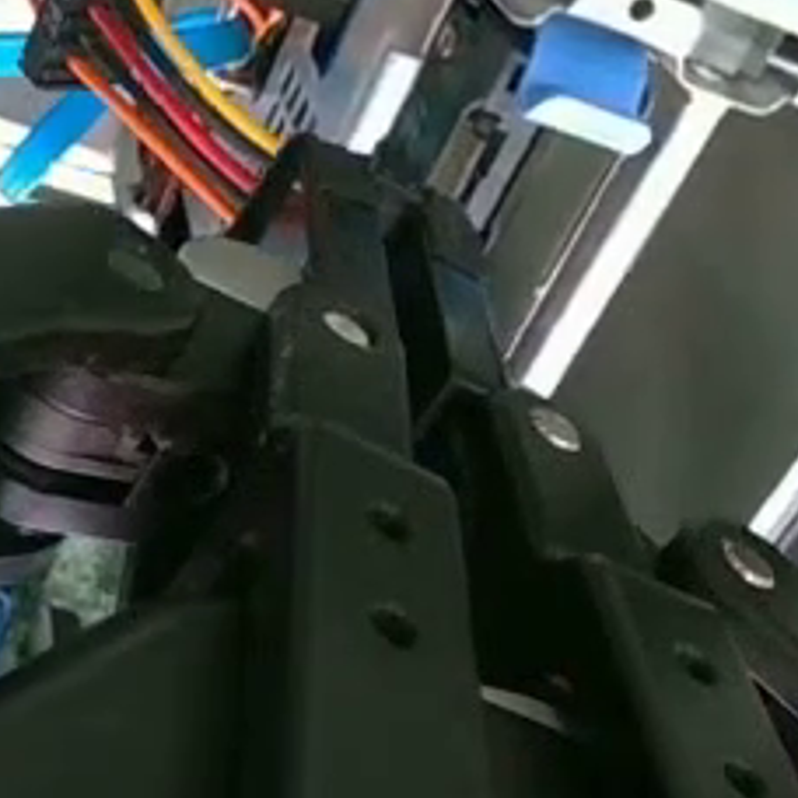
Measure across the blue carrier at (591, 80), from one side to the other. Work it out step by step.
True size ≈ 1.4 cm
Opposite edges: (574, 135), (609, 29)
Apparent size = sqrt((609 - 574)^2 + (135 - 29)^2) = 112 px
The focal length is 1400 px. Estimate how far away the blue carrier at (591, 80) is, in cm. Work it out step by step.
Distance from the camera = focal length * true size / apparent size = 1400 * 1.4 / 112 = 17.5 cm
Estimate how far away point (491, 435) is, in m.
0.12
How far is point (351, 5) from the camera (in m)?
0.21
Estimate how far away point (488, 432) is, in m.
0.13
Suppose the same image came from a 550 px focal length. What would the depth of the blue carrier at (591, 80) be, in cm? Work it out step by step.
Distance from the camera = focal length * true size / apparent size = 550 * 1.4 / 112 = 6.9 cm
